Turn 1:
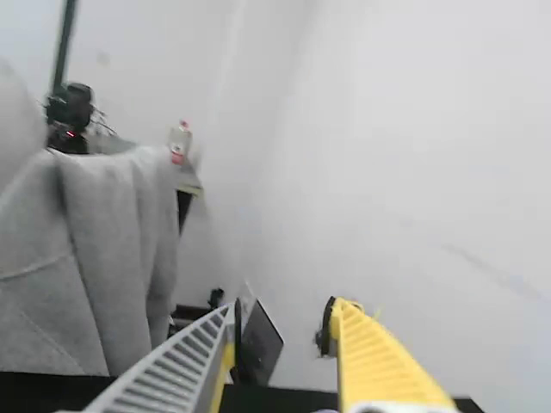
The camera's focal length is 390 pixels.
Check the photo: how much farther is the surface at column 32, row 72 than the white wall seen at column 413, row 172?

The additional distance from the camera to the surface at column 32, row 72, beyond the white wall seen at column 413, row 172, is 0.719 m.

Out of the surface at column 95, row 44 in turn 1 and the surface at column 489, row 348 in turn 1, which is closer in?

Measured from the camera, the closer of the surface at column 95, row 44 in turn 1 and the surface at column 489, row 348 in turn 1 is the surface at column 489, row 348 in turn 1.

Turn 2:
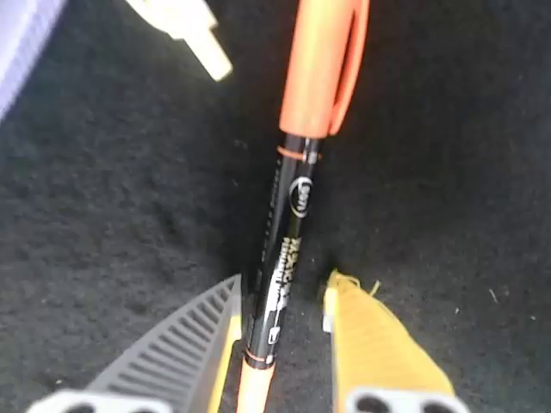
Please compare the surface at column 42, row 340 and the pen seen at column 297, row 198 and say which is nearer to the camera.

Comparing the surface at column 42, row 340 with the pen seen at column 297, row 198, the nearer to the camera is the pen seen at column 297, row 198.

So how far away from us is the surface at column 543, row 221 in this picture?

The camera sees the surface at column 543, row 221 at a depth of 0.122 m.

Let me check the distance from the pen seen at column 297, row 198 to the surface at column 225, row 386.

The real-world distance between the pen seen at column 297, row 198 and the surface at column 225, row 386 is approximately 0.092 m.

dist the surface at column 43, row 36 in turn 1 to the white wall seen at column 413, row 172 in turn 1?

The vector from the surface at column 43, row 36 in turn 1 to the white wall seen at column 413, row 172 in turn 1 has a length of 1.498 m.

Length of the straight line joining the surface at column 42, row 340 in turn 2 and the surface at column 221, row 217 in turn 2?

The direct distance between the surface at column 42, row 340 in turn 2 and the surface at column 221, row 217 in turn 2 works out to 0.087 m.

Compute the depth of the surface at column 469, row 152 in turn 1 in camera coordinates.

The z-distance from the camera to the surface at column 469, row 152 in turn 1 is 0.734 m.

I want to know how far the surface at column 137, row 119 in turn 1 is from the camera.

From where the picture was taken, the surface at column 137, row 119 in turn 1 is about 1.610 m away.

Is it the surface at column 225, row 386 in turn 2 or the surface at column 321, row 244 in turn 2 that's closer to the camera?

Between the surface at column 225, row 386 in turn 2 and the surface at column 321, row 244 in turn 2, the one closer to the camera is the surface at column 321, row 244 in turn 2.

